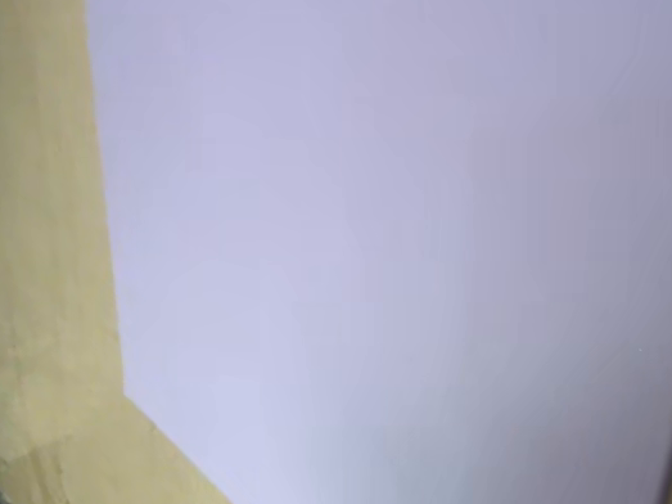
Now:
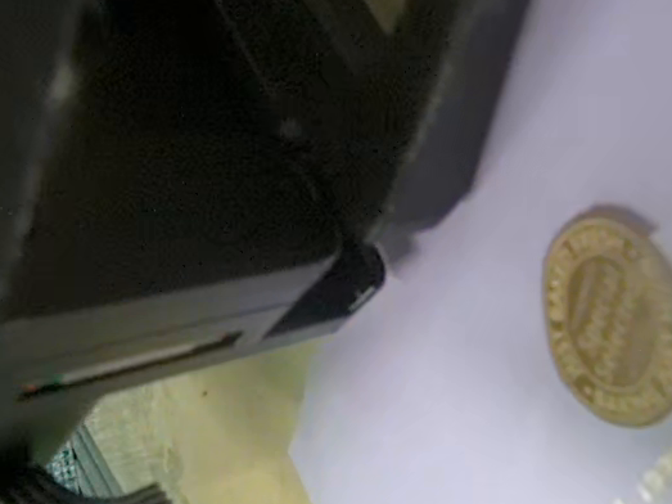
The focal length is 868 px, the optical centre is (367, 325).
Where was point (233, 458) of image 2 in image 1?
out of view
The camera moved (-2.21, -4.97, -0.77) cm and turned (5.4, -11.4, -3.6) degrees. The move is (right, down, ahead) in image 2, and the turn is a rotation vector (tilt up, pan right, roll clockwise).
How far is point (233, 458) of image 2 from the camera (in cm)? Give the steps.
Match in image 1: out of view, so can't triangulate
Depth by eye ≈ 27.5 cm
